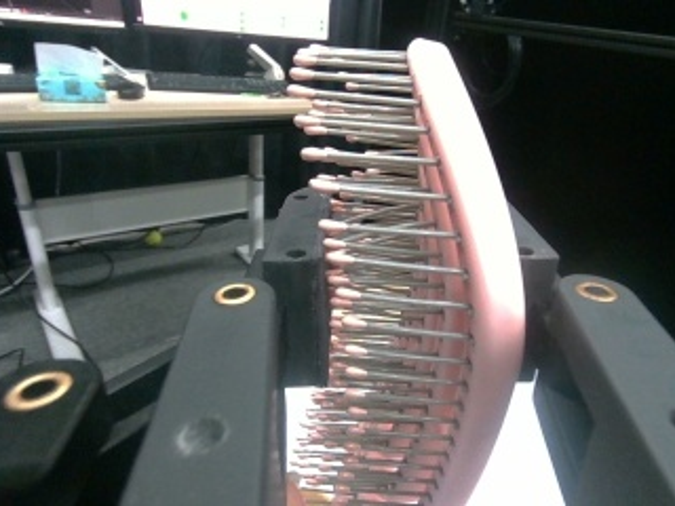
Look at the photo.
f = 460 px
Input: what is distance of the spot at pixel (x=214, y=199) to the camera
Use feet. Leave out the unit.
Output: 5.9
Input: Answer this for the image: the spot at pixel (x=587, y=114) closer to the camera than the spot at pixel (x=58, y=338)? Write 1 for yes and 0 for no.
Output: 1
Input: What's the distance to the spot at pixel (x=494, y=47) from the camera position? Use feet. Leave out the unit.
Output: 4.3
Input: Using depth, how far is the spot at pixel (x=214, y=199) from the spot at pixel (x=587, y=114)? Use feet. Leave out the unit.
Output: 4.3
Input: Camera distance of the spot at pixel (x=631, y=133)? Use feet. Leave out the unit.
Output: 3.4
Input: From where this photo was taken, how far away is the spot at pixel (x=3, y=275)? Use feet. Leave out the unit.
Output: 5.5
